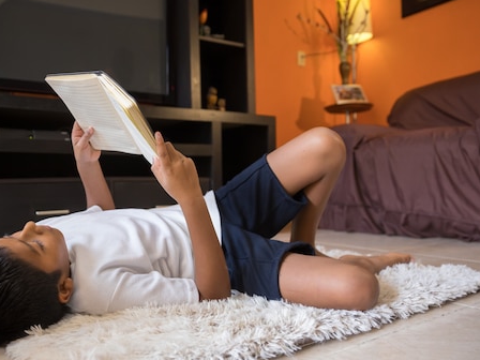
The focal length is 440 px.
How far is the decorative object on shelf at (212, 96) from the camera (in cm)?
237.7
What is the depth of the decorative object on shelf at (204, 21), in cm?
229.7
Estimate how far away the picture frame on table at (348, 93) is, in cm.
284.0
